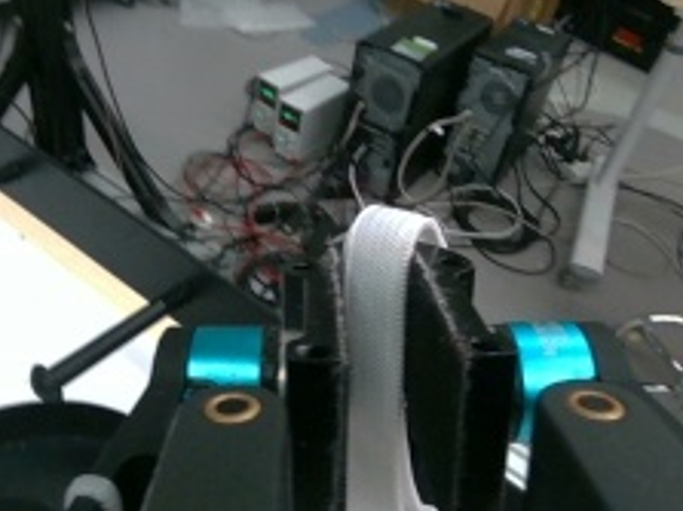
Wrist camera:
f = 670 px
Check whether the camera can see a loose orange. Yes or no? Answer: no
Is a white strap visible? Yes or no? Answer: yes
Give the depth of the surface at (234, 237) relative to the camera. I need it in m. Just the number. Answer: 1.45
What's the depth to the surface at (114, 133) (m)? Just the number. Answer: 1.34
